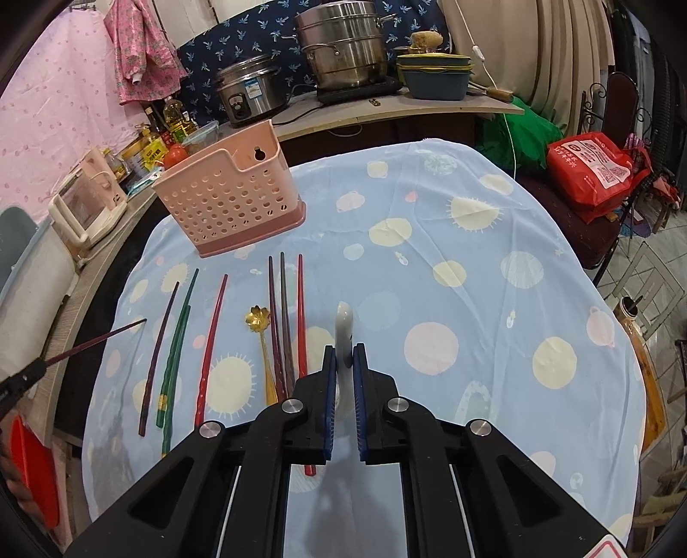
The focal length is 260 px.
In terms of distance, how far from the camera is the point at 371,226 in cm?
32.3

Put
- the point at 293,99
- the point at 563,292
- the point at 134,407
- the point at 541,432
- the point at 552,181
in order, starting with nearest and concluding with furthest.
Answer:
1. the point at 541,432
2. the point at 563,292
3. the point at 134,407
4. the point at 552,181
5. the point at 293,99

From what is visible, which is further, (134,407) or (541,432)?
(134,407)

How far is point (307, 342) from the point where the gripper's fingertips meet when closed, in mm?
123

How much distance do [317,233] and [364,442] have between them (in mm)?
300

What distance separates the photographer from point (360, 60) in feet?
1.957

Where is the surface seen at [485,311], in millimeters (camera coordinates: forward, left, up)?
(216, -126, -20)

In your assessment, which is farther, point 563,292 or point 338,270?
point 338,270

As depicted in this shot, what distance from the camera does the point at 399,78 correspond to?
791 mm

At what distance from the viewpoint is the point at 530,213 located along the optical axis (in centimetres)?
25.8

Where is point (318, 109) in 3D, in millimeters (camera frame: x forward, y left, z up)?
(715, 87, 580)

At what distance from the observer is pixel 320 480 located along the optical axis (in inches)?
6.47

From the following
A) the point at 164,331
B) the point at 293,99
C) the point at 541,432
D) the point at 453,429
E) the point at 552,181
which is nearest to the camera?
the point at 453,429

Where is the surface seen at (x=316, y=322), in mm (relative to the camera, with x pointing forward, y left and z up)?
(256, 28, -33)

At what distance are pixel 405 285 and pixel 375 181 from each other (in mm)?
202

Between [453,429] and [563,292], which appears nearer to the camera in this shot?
[453,429]

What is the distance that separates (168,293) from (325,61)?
0.782 meters

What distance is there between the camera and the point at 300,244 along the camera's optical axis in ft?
1.092

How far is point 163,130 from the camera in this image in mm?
789

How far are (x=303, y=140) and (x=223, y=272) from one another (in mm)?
536

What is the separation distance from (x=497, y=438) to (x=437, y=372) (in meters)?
0.149

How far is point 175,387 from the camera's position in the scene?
24.4 cm

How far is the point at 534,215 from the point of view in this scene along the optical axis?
25.4 cm

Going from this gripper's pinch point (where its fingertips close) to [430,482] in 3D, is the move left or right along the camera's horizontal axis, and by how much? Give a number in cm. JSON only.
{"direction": "right", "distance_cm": 1.7}

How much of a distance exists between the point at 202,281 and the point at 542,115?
1.464 meters

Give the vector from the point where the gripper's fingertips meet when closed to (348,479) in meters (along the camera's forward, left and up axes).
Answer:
(0.032, -0.001, -0.105)

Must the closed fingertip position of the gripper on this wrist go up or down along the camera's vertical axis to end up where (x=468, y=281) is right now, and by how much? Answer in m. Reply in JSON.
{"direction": "up", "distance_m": 0.044}
